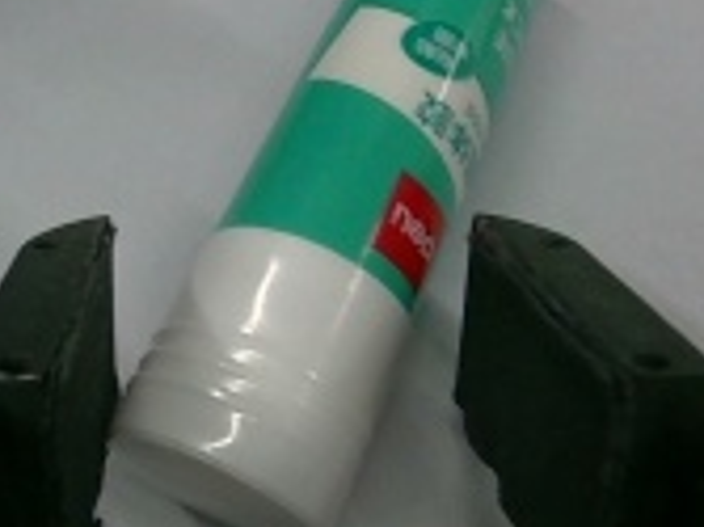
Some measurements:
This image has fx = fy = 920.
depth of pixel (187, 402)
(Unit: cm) I'd estimate 9.1 centimetres.
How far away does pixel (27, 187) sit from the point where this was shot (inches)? Depth: 5.1 inches.
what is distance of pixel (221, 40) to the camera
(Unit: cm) About 14.4 centimetres.
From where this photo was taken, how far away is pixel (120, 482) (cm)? Roughly 10.9 centimetres from the viewpoint.
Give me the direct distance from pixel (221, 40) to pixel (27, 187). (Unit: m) My estimate is 0.039 metres.
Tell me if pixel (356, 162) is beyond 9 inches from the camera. no
